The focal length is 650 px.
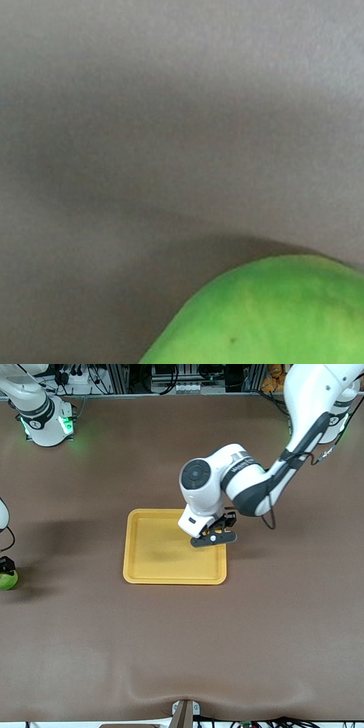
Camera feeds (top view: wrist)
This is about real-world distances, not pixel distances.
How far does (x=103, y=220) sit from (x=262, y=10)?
0.076m

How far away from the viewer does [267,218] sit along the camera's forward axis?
0.619 ft

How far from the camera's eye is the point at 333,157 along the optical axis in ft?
0.602

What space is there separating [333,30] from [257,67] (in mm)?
24

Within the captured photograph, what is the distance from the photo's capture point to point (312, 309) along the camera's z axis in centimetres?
13.7

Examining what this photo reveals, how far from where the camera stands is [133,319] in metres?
0.199

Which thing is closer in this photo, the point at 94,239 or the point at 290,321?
the point at 290,321

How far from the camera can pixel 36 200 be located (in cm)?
20.1

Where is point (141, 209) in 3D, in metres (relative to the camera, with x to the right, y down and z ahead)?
(-0.011, 0.008, 0.195)

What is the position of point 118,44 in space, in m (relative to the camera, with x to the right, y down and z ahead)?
(-0.017, -0.039, 0.191)

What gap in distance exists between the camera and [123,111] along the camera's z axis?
0.193 metres

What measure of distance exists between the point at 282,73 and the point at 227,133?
2.3 cm

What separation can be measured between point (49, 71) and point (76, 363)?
86 millimetres

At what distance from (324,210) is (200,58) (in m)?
0.056

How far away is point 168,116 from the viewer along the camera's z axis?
191mm

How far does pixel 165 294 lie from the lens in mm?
197

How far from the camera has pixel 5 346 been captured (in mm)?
207

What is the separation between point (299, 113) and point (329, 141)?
0.012 metres

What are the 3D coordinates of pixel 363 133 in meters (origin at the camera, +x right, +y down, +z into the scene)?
(0.052, -0.014, 0.181)
